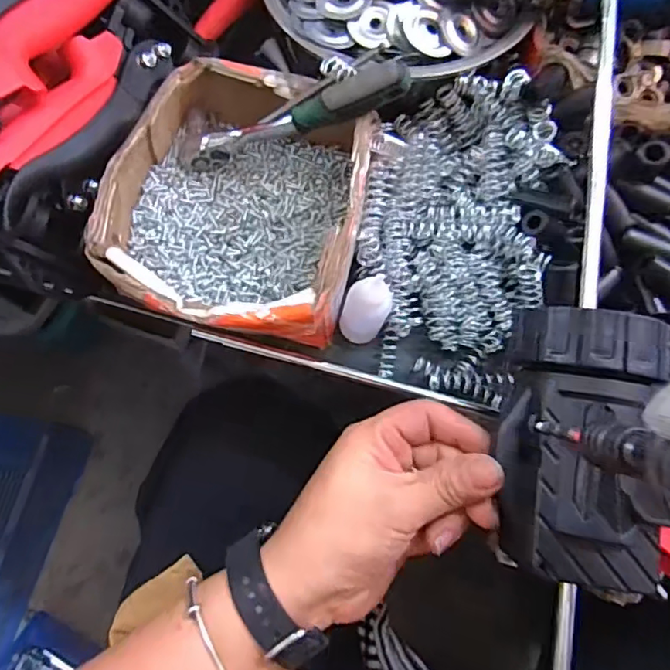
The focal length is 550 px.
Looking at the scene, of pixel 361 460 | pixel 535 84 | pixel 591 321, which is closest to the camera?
pixel 591 321

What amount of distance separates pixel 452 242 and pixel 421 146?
0.063 metres

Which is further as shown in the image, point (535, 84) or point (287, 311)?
point (535, 84)

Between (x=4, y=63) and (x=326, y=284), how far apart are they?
0.191 meters

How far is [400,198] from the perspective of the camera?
342 mm

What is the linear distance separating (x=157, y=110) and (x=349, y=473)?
0.231 meters

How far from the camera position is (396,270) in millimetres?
336

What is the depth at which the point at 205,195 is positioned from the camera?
0.351m

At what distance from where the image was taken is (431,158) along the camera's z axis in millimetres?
343

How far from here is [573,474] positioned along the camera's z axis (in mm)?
265

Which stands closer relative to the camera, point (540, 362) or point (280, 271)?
point (540, 362)

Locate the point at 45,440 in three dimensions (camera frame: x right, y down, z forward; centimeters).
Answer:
(-38.2, 13.6, 70.0)

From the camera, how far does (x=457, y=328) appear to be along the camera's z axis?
1.118 ft

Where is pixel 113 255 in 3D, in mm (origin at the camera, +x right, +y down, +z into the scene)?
(-121, -44, 286)

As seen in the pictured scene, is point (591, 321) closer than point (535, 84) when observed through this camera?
Yes

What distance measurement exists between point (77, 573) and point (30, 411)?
0.825 feet

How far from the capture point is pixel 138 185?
33.2cm

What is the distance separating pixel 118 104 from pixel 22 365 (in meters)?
0.643

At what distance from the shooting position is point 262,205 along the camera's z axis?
1.139ft

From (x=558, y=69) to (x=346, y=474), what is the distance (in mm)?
258

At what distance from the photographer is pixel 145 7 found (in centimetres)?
31.5

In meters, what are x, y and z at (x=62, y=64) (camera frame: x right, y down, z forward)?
(-0.160, -0.160, 0.295)

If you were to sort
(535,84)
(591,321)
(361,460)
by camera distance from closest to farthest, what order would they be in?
(591,321)
(361,460)
(535,84)
